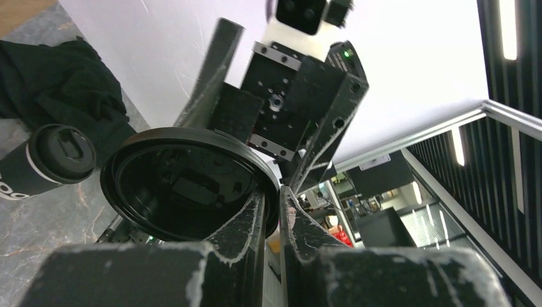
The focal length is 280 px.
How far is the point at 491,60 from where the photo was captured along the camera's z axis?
7.680ft

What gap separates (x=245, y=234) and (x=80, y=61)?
0.634 metres

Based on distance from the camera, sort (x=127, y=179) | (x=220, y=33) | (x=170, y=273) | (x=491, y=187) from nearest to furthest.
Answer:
(x=170, y=273), (x=127, y=179), (x=220, y=33), (x=491, y=187)

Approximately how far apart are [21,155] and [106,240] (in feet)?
0.751

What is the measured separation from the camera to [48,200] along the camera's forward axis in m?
0.447

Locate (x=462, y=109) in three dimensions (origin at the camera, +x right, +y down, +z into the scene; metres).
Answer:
(0.552, -0.134, 0.808)

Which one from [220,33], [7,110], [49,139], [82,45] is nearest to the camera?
[220,33]

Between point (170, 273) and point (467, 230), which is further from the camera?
point (467, 230)

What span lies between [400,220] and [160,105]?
4006 mm

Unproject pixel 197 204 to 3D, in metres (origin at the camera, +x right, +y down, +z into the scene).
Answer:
(-0.048, 0.031, 0.170)

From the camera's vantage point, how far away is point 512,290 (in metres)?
3.145

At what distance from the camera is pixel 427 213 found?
418.6 cm

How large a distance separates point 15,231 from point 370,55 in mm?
800

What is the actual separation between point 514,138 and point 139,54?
3149mm

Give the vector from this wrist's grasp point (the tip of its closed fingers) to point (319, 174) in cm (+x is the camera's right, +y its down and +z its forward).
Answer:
(4.2, 0.0, 10.6)

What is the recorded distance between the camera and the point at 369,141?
85.6 cm

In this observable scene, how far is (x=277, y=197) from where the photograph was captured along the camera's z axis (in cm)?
13.3

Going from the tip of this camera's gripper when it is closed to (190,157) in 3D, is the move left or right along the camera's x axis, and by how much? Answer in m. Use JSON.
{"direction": "left", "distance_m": 0.042}

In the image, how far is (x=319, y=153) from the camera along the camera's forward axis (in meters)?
0.210

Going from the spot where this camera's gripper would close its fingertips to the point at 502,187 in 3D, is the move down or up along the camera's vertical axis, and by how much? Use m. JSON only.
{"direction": "down", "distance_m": 0.343}

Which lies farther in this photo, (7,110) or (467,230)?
(467,230)

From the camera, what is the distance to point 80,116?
50.2cm

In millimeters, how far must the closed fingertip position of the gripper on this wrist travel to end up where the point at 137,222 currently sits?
83

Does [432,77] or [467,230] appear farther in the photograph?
[467,230]

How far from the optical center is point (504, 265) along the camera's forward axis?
3.257m

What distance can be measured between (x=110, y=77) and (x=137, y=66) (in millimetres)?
191

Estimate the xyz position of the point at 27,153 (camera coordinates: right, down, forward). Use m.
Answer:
(-0.319, -0.001, 0.352)
